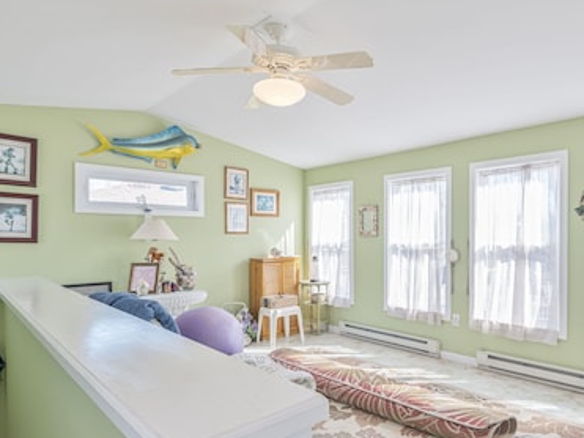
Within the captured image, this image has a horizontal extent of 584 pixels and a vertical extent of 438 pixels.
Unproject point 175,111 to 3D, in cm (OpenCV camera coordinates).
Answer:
(-116, -113, 460)

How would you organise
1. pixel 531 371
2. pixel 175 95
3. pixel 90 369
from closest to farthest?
pixel 90 369 < pixel 531 371 < pixel 175 95

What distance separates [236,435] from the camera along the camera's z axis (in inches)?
21.0

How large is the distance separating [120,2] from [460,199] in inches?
125

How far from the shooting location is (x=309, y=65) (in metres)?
2.27

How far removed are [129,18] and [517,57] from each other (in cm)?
237

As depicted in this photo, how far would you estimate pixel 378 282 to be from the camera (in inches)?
189

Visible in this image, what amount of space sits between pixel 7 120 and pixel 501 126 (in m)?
4.44

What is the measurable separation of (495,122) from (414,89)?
0.93 metres

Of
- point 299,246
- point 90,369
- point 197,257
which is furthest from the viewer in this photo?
point 299,246

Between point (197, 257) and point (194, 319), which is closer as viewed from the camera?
point (194, 319)

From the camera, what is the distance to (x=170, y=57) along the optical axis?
10.5ft

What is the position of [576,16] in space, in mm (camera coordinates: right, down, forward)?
(1538, -1092, 1977)

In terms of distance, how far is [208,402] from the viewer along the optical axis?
633 mm

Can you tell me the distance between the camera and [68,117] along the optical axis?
439 cm

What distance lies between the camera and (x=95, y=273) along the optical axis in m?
4.44

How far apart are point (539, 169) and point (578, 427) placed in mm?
2096

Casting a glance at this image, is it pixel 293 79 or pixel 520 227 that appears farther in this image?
pixel 520 227

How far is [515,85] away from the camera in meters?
2.76

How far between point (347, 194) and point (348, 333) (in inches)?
71.6

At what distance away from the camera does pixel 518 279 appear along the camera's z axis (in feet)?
11.0

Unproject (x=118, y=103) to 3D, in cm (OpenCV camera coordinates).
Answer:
(-163, -112, 440)

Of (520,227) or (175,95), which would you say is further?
(175,95)
